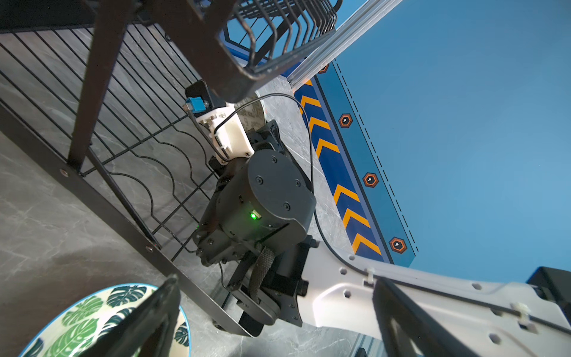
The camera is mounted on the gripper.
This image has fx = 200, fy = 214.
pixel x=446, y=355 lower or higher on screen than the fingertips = Lower.
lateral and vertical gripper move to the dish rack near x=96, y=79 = 94 millimetres left; 83 millimetres up.
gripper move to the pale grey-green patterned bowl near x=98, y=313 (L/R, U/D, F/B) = 166 millimetres left; 100 millimetres down; 48 millimetres forward.
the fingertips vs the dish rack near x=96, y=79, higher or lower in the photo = Lower.
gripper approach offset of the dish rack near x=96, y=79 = 50 millimetres.
